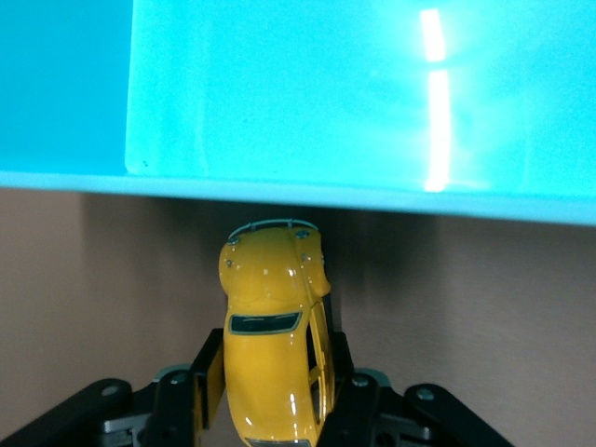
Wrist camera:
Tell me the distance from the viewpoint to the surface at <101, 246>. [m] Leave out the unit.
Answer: 0.199
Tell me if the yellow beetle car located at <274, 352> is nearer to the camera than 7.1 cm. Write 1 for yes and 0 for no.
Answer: 0
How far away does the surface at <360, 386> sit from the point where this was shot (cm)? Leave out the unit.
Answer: 11.3
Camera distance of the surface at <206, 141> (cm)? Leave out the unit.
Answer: 18.3
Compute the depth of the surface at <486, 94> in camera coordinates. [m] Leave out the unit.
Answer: 0.157
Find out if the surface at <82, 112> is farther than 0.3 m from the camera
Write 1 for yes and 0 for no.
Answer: 0
